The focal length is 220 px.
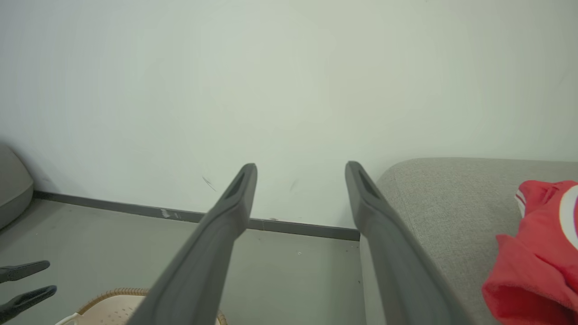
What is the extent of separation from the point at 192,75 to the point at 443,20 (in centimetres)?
47.6

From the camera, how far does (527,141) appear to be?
40.6 centimetres

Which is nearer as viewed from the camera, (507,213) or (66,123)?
(507,213)

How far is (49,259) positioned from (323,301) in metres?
0.807

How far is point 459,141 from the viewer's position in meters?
0.438

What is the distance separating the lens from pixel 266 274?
0.592 meters

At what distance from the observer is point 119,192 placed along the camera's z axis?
770 mm

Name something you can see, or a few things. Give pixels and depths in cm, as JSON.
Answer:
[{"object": "seat", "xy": [442, 194], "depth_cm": 30.4}, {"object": "basket", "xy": [113, 293], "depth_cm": 40.1}]

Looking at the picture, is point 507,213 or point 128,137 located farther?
point 128,137

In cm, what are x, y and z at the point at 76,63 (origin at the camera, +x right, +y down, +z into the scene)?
(-52.5, -24.6, 52.4)

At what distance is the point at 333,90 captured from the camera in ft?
1.438

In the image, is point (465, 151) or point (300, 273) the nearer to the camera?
point (465, 151)

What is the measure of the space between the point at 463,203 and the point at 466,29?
274 millimetres

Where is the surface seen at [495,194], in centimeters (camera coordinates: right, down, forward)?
(26.7, 4.1, 28.3)

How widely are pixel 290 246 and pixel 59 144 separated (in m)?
0.820

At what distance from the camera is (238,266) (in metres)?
0.613

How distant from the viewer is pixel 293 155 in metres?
0.544

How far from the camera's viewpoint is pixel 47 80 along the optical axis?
56.9cm
